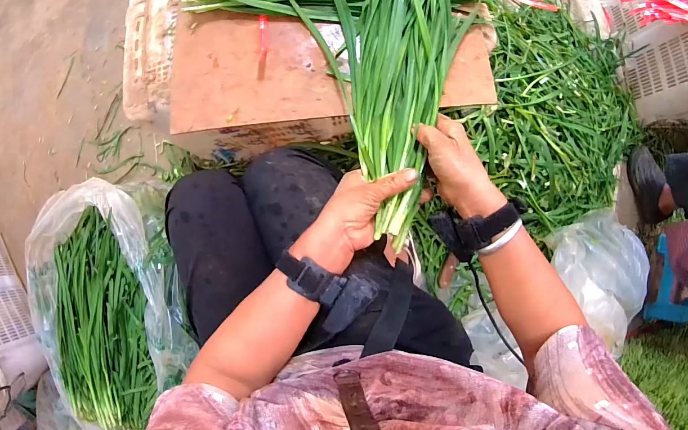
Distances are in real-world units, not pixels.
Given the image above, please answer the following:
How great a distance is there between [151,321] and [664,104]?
1278 millimetres

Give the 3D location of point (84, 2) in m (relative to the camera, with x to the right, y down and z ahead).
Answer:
(-0.894, -0.633, 0.739)

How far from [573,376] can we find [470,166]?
0.724 ft

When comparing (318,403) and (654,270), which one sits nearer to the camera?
(318,403)

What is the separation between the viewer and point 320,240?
13.50 inches

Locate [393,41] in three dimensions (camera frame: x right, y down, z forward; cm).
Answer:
(5.7, -20.0, 36.1)

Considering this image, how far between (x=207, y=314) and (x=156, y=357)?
17.6 centimetres

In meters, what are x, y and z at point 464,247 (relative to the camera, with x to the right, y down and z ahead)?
(0.136, 0.041, 0.380)

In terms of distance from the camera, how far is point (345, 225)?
349 mm

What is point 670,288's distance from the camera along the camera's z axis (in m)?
0.74

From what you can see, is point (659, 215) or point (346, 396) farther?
point (659, 215)

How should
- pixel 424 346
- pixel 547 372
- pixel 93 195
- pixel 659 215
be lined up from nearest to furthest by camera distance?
pixel 547 372
pixel 424 346
pixel 93 195
pixel 659 215

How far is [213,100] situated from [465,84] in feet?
1.10

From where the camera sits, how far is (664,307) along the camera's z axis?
29.74 inches

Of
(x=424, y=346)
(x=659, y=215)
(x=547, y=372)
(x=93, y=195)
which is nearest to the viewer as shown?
(x=547, y=372)

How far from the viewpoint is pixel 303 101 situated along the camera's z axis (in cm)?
41.5

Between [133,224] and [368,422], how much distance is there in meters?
0.48

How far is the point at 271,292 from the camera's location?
0.33 metres

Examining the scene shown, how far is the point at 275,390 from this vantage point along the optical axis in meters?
0.27

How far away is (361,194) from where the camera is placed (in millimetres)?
347

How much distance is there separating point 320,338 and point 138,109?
15.28 inches

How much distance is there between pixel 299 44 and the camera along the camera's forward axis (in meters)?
0.41

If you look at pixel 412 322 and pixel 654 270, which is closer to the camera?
pixel 412 322
